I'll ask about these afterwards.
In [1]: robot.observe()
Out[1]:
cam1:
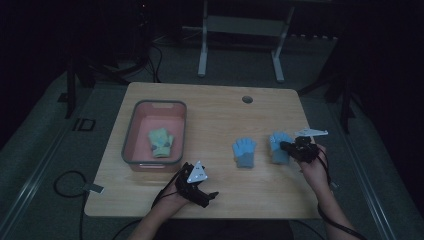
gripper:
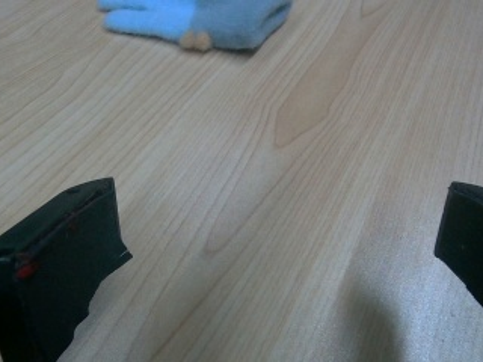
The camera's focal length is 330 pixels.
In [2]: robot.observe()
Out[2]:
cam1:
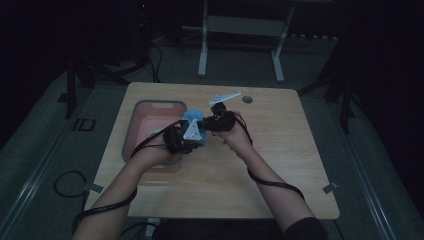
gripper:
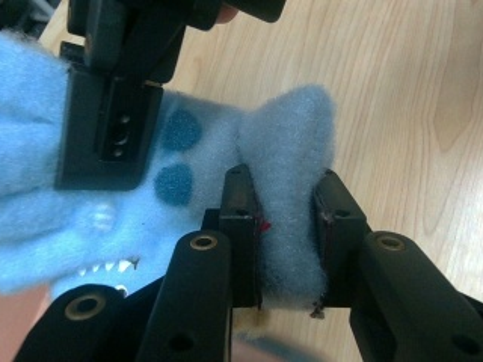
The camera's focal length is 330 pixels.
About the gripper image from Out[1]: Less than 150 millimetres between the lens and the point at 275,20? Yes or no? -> No.
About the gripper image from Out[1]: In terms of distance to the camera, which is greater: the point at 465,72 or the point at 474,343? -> point at 465,72
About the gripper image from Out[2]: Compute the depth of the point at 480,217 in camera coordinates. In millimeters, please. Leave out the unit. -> 197
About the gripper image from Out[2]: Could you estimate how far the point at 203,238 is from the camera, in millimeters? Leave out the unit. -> 68
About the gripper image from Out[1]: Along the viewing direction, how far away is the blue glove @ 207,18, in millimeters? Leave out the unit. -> 190
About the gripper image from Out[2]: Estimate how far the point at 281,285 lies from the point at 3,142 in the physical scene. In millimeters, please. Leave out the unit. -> 82
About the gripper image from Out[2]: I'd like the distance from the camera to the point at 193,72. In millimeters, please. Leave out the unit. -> 317
